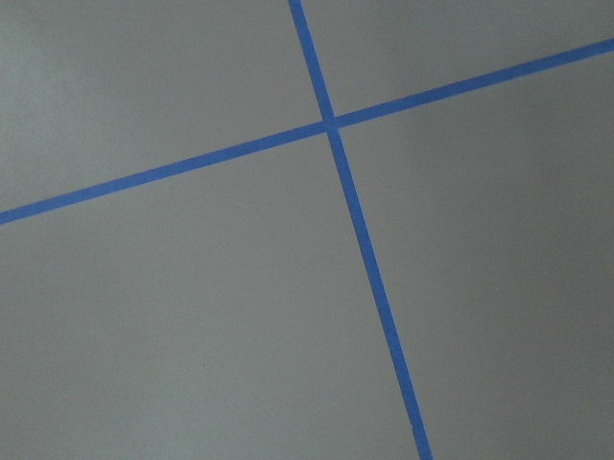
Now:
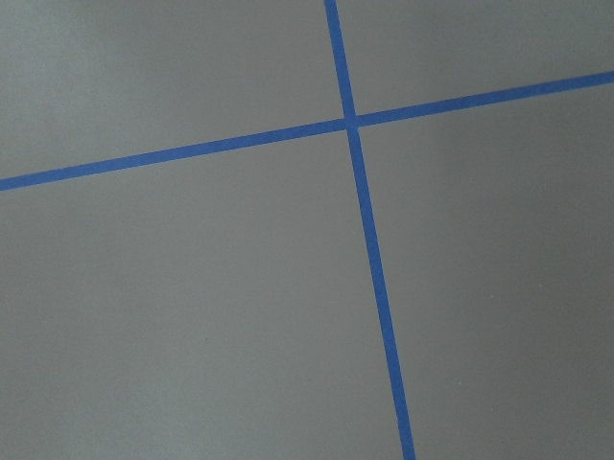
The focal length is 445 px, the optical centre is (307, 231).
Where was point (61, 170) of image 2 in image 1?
[33, 205]
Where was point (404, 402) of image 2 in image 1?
[416, 408]
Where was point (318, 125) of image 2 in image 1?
[297, 130]
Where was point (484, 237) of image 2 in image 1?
[480, 228]
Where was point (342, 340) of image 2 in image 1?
[346, 351]
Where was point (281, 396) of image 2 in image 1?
[288, 416]
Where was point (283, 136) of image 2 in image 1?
[261, 146]
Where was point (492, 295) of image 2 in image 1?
[495, 287]
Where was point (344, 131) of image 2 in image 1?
[324, 134]
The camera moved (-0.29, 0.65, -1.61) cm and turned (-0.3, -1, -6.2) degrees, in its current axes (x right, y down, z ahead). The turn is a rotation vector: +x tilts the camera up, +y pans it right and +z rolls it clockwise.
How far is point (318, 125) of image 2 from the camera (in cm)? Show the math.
Same point in image 1: (297, 130)
Lens distortion: small
Corrected for the turn = (297, 130) rotated by (0.3, 1, 6.2) degrees = (316, 127)
Disparity in x = 316 - 318 = -2 px, too small to triangulate
Estimated depth ≈ 38.3 cm
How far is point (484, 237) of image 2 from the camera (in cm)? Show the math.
Same point in image 1: (480, 228)
Lens distortion: small
Corrected for the turn = (480, 228) rotated by (0.3, 1, 6.2) degrees = (488, 245)
Disparity in y = 245 - 237 = 8 px, too small to triangulate
Estimated depth ≈ 37.5 cm
